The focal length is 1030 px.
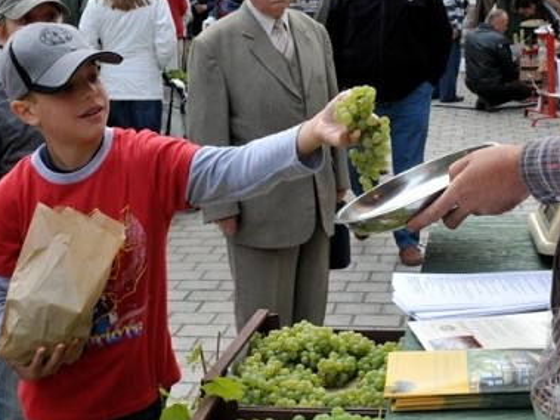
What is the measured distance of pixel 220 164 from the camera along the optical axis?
272 cm

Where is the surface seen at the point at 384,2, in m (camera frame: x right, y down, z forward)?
(0.69, -1.36, 6.72)

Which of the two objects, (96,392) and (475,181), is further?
(96,392)

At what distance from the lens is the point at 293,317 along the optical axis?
4.56m

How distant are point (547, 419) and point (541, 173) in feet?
2.47

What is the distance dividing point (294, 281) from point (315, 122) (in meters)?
2.03

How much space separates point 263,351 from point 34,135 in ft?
4.89

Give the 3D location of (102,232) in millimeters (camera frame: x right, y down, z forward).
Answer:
(-421, 55, 2480)

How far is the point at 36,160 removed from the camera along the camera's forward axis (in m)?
2.82

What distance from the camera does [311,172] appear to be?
8.60ft

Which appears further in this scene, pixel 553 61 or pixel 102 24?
pixel 553 61

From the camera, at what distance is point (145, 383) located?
9.30ft

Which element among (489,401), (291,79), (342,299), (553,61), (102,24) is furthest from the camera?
(553,61)

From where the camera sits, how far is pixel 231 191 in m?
2.72

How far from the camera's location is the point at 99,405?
278 cm

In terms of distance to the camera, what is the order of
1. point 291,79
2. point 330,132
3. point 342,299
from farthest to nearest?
point 342,299 > point 291,79 > point 330,132

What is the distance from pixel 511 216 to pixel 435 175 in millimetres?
1214

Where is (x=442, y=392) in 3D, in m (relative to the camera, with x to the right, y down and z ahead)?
(0.29, 0.33, 1.84)

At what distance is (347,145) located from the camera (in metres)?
2.41

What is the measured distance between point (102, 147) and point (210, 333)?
319 cm

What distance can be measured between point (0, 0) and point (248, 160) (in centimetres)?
152

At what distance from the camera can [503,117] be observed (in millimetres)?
13090

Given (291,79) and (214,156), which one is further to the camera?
(291,79)
